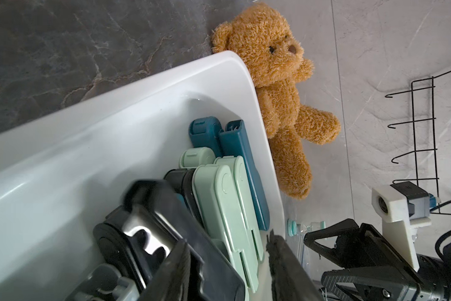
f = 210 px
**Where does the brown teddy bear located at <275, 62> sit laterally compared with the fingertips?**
2.6 inches to the right.

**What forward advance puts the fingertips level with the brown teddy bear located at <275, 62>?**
Approximately 9.9 inches.

